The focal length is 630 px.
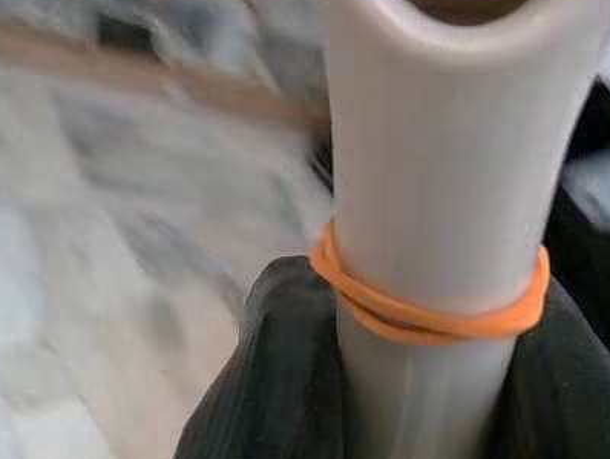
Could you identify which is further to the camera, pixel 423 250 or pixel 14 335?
pixel 14 335

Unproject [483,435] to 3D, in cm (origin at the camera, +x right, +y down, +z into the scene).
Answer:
(2.2, 2.5, 7.4)

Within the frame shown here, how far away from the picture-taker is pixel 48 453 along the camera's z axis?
35.63 inches

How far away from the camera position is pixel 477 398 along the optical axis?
68mm

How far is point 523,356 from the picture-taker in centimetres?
7.1

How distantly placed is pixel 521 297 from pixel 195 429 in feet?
0.125

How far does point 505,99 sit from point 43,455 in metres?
0.979

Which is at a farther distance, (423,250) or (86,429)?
(86,429)

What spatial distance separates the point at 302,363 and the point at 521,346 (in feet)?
0.087

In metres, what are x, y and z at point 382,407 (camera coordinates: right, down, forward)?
(0.009, 0.020, 0.069)

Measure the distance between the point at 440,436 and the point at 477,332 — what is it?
17mm

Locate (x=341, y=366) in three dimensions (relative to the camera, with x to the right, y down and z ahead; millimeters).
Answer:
(4, 15, 71)

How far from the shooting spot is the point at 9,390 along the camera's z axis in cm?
95.1

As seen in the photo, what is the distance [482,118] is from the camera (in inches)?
2.47

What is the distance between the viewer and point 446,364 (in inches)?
2.49

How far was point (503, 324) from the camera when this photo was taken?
0.200 feet

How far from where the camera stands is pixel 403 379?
0.215ft

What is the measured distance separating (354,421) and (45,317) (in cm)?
109.3

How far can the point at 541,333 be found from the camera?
7.3 centimetres

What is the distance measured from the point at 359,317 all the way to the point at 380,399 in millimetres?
12
